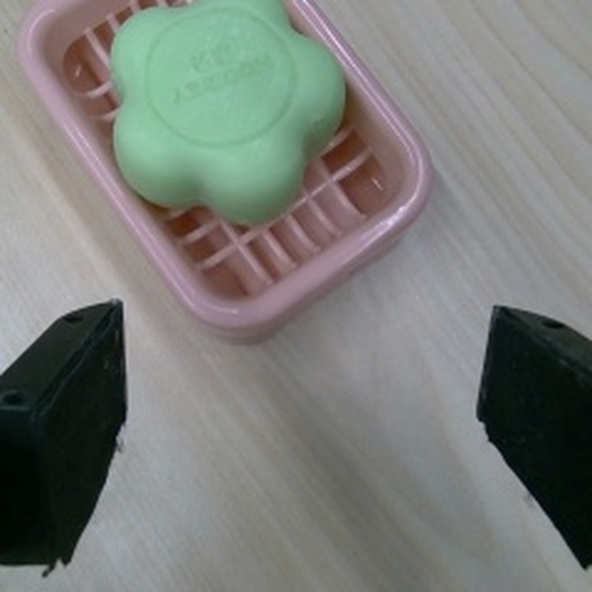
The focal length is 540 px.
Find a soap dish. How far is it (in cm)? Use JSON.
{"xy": [245, 275], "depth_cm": 16.7}
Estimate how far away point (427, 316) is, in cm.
18.1
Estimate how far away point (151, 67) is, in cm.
13.8
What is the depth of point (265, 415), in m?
0.18
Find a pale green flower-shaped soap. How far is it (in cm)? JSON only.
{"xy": [230, 85], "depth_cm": 13.7}
